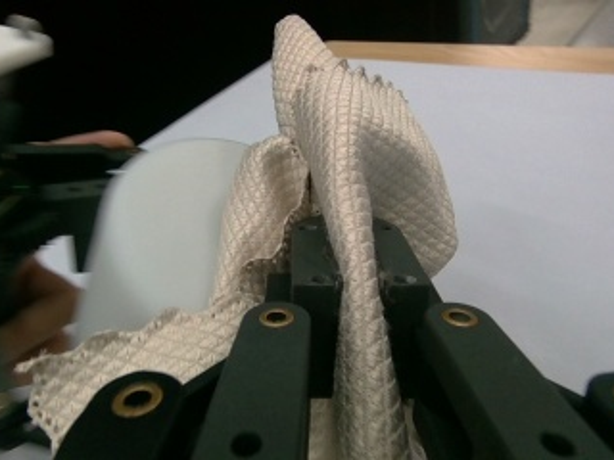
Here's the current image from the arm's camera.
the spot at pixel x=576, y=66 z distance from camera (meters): 0.40
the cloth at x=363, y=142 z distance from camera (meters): 0.10
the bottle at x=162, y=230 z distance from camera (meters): 0.11
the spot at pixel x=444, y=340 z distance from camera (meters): 0.06
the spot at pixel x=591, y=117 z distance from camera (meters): 0.30
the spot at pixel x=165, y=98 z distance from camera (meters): 0.86
